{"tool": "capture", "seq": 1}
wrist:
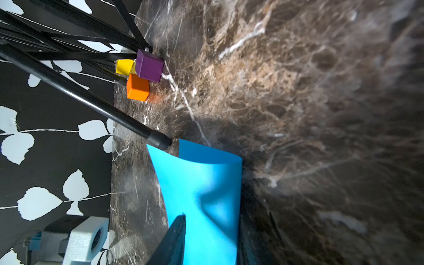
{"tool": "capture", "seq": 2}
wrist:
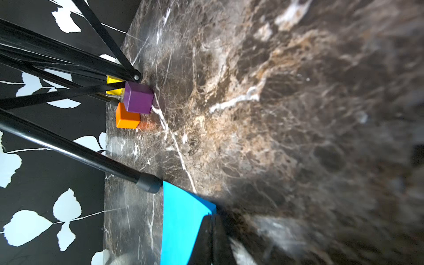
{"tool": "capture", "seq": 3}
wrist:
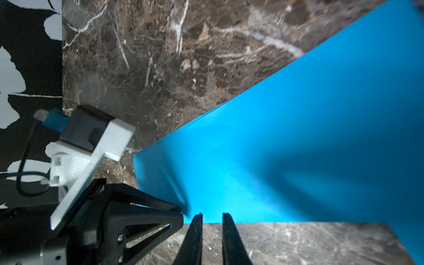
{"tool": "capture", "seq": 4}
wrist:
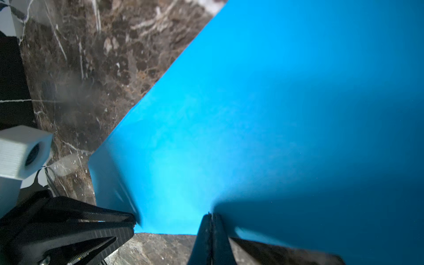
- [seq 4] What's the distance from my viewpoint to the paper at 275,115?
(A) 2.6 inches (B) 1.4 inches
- (A) 2.6 inches
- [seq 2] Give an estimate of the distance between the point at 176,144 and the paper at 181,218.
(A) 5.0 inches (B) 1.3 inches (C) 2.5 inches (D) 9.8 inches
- (C) 2.5 inches
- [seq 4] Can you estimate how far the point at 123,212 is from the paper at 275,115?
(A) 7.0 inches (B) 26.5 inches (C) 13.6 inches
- (A) 7.0 inches
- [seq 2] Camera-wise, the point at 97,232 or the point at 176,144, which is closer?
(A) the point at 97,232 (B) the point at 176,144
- (B) the point at 176,144
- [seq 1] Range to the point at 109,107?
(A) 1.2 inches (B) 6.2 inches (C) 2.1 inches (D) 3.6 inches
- (B) 6.2 inches
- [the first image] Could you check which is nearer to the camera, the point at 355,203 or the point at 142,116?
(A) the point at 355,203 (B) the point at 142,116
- (A) the point at 355,203
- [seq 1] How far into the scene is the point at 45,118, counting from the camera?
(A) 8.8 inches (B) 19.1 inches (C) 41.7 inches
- (B) 19.1 inches
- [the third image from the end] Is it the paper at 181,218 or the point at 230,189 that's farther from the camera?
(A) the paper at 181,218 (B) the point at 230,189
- (A) the paper at 181,218
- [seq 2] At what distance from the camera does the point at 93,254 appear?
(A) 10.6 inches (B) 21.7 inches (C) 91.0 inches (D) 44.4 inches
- (B) 21.7 inches
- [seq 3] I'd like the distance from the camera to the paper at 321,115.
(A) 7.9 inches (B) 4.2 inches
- (B) 4.2 inches
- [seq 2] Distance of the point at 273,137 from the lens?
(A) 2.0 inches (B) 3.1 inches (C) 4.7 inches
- (B) 3.1 inches
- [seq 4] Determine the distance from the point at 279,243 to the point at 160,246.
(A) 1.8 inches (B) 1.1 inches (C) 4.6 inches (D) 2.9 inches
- (C) 4.6 inches
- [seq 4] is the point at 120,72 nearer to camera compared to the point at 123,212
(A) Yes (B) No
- (A) Yes
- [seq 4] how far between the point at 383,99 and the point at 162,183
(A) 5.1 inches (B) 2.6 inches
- (A) 5.1 inches
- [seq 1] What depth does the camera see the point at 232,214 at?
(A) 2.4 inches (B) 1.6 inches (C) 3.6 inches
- (C) 3.6 inches
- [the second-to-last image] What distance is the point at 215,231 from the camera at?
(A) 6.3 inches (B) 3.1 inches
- (A) 6.3 inches
